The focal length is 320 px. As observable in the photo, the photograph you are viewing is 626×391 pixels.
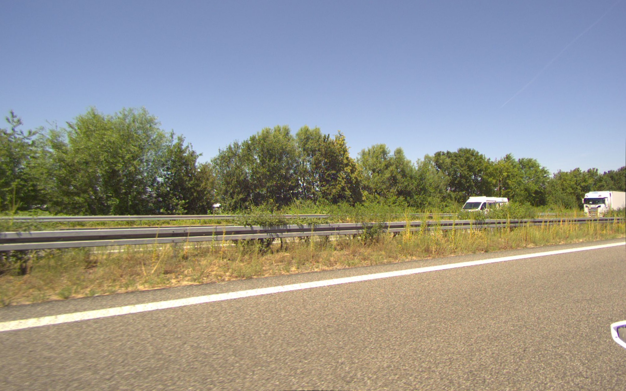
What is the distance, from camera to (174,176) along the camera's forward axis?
27049 mm

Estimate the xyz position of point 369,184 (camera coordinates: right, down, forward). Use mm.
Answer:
(6844, -1623, 40228)

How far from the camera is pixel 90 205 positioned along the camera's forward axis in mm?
24722

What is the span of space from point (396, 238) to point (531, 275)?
340 cm

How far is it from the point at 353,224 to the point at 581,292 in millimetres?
5257

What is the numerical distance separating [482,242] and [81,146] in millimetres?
26383

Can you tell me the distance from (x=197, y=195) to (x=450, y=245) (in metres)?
23.8

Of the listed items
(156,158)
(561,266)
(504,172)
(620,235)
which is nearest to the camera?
(561,266)

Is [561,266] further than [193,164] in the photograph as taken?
No

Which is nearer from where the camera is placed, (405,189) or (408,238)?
(408,238)

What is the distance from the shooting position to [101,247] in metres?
5.82

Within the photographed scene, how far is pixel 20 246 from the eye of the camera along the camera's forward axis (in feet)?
18.1

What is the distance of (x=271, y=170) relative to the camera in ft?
103

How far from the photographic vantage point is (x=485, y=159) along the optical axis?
167 ft

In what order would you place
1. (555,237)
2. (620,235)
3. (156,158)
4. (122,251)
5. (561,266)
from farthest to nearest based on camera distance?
(156,158) > (620,235) > (555,237) > (561,266) > (122,251)

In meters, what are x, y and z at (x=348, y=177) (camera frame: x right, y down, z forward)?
(3.79, -2.30, 37.15)

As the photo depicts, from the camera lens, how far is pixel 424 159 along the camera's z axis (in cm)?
4773

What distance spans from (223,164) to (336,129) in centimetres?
1469

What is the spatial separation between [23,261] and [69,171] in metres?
23.5

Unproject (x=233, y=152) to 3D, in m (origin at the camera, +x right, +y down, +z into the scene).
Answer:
(-7.68, -4.04, 30.10)

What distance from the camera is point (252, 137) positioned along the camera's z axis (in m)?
31.8

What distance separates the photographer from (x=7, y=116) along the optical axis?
23002 millimetres

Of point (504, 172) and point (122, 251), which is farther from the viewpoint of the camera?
point (504, 172)
